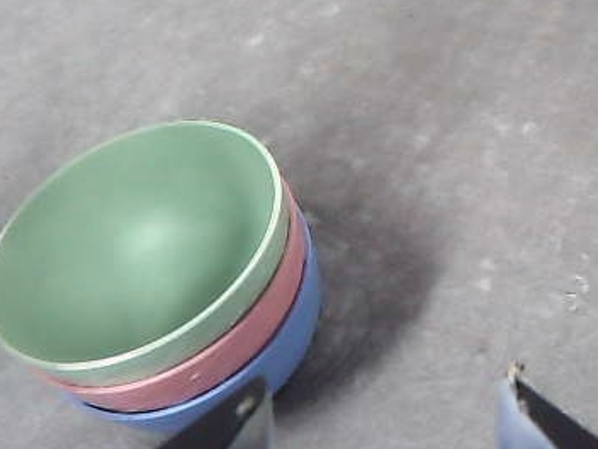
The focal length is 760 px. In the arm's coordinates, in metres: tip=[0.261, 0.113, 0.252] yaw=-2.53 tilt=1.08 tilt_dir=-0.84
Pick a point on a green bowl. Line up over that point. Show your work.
Green bowl: pixel (133, 245)
Spot straight below the gripper: below the picture
Error right in the picture ≈ -0.187 m
Error up in the picture ≈ 0.216 m
Picture right, in the arm's axes = (cos(yaw), sin(yaw)) = (cos(-2.53), sin(-2.53)) = (-0.819, -0.574)
Picture up, in the arm's axes = (-sin(yaw), cos(yaw)) = (0.574, -0.819)
Move = error right × picture right + error up × picture up = -0.187 × (-0.819, -0.574) + 0.216 × (0.574, -0.819) = (0.277, -0.070) m
Goal = tip + move = (0.261, 0.113) + (0.277, -0.070) = (0.538, 0.043) m
Distance to move = √(0.277² + (-0.070)²) = 0.286 m
Lined up already (within 0.02 m)? 0.286 ≥ 0.02, so no
